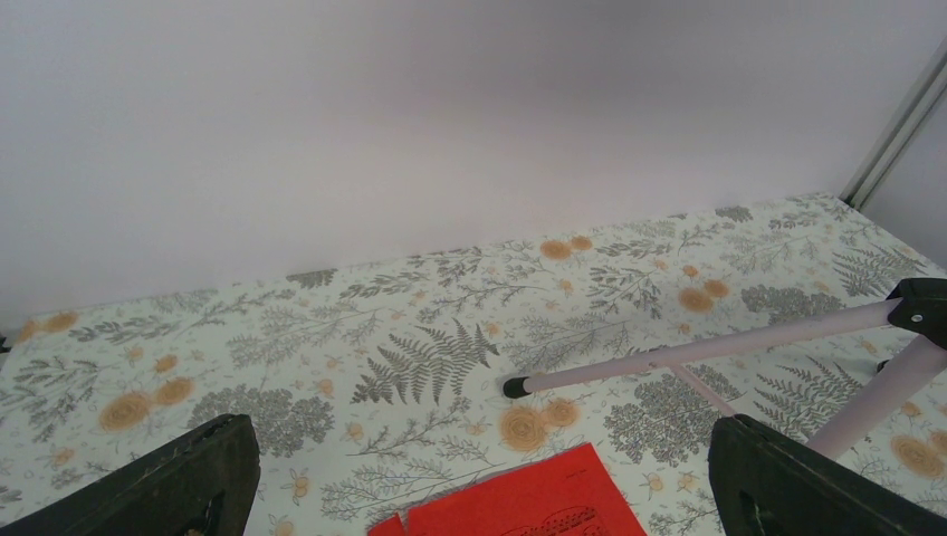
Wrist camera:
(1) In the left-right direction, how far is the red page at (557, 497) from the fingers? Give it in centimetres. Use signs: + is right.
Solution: 6.3
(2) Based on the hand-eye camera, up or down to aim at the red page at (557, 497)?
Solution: down
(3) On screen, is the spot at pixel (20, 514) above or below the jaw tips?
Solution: below
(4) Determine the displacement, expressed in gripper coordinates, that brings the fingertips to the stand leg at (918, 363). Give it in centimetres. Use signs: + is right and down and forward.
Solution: 24.0, 8.8, 14.8
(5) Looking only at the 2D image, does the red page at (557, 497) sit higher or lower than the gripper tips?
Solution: lower
